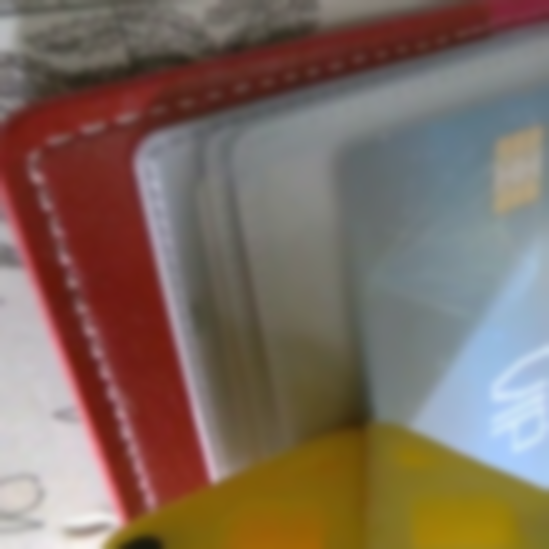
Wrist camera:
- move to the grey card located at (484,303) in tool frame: Right by 0.02 m, up by 0.02 m, forward by 0.01 m.
